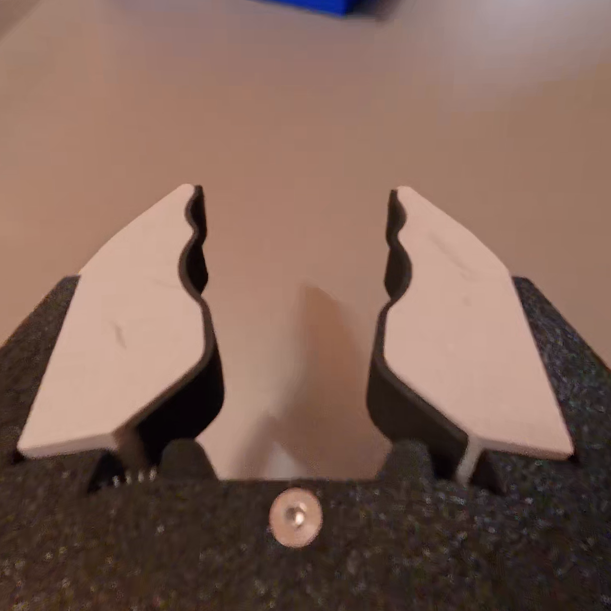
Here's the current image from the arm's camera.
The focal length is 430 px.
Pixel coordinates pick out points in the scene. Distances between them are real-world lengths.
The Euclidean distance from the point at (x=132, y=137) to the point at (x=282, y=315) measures 16.2 cm.
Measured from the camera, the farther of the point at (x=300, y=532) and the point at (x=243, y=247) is the point at (x=243, y=247).
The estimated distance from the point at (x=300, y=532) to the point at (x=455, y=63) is 28.2 cm.
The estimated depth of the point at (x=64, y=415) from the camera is 6.7 cm.
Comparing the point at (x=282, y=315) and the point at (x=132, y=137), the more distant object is the point at (x=132, y=137).
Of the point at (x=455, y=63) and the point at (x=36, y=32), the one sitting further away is the point at (x=36, y=32).
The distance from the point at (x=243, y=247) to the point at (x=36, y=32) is 29.2 cm.
